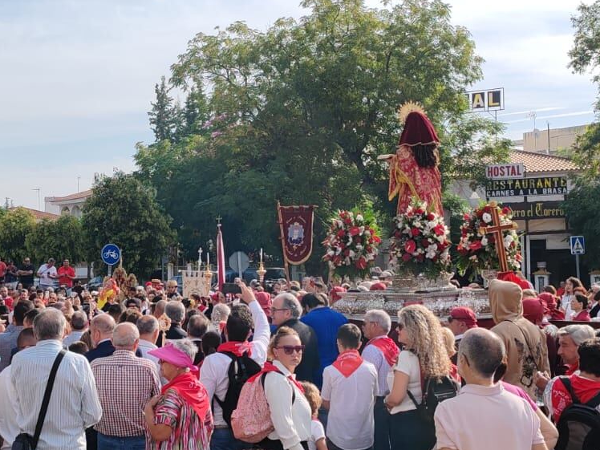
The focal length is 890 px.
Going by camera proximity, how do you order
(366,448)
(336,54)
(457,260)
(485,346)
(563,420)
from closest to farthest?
(485,346) < (563,420) < (366,448) < (457,260) < (336,54)

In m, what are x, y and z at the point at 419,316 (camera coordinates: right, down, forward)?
(0.80, 0.62, 6.24)

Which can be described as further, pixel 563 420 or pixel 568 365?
pixel 568 365

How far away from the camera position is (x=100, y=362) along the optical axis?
614 cm

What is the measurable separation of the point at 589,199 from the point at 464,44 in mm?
8036

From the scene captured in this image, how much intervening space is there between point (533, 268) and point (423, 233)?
3167 cm

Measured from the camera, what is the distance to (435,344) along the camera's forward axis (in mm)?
6217

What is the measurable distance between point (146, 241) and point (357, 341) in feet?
111

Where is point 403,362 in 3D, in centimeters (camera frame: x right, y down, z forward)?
(70, 95, 638)

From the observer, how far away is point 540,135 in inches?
2955

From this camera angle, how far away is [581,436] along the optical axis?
5547mm

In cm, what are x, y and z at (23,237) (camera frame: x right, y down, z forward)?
(-1480, 66, 4626)

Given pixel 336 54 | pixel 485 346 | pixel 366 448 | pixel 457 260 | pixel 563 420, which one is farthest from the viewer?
pixel 336 54

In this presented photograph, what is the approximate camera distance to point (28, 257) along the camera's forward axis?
1800 inches

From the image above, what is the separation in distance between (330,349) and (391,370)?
4.73 feet

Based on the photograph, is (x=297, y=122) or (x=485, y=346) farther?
(x=297, y=122)

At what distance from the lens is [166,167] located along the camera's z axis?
154 feet

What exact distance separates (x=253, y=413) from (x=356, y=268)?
10.8 metres

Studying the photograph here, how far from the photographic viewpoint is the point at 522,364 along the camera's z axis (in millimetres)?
6364

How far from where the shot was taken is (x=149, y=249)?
39876 mm

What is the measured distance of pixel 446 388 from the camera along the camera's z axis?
621cm

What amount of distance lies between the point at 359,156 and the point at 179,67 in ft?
32.1

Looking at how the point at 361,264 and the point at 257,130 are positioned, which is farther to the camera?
the point at 257,130
